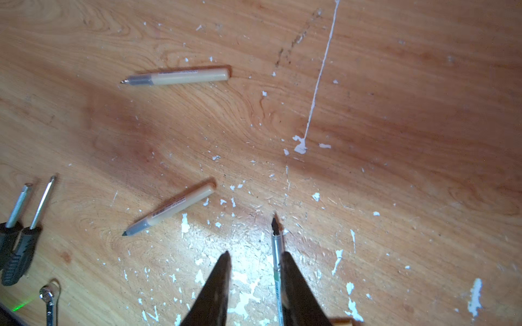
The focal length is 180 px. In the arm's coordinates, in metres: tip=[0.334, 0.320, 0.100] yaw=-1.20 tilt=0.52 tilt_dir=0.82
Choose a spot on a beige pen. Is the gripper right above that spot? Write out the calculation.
Beige pen: at (214, 74)
Spot straight below the gripper: (274, 213)
Error right in the image ≈ -0.054 m
Error up in the image ≈ 0.125 m
Image right, in the arm's axes = (cos(yaw), sin(yaw)) = (cos(-1.20), sin(-1.20)) = (0.362, -0.932)
Image up, in the arm's axes = (-sin(yaw), cos(yaw)) = (0.932, 0.362)
Move = error right × image right + error up × image up = -0.054 × (0.362, -0.932) + 0.125 × (0.932, 0.362) = (0.097, 0.096) m
Target = tip + move = (0.334, 0.320) + (0.097, 0.096) = (0.431, 0.416) m
Distance to move = √(0.097² + 0.096²) = 0.136 m
Lined up (within 0.02 m)? 0.136 ≥ 0.02, so no
